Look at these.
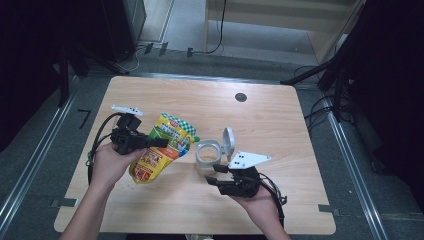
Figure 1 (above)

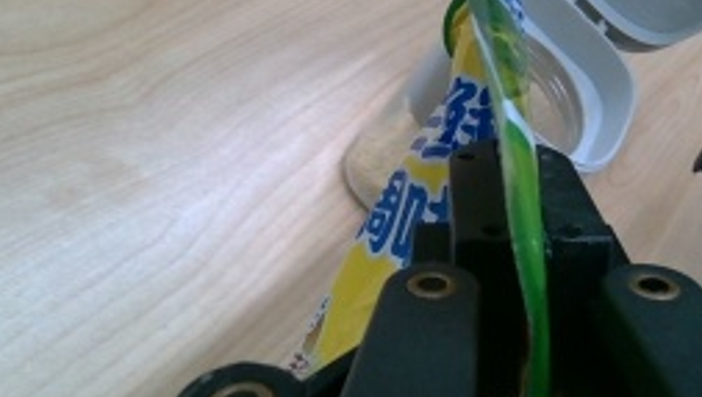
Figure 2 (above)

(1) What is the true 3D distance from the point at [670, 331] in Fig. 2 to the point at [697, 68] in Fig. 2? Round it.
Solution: roughly 18 in
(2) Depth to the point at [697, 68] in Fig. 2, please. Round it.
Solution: 18 in or so.
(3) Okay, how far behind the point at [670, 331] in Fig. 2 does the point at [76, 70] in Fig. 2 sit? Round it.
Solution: 8 in behind.
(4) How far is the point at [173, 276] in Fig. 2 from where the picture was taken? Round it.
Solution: The depth is 9 in.
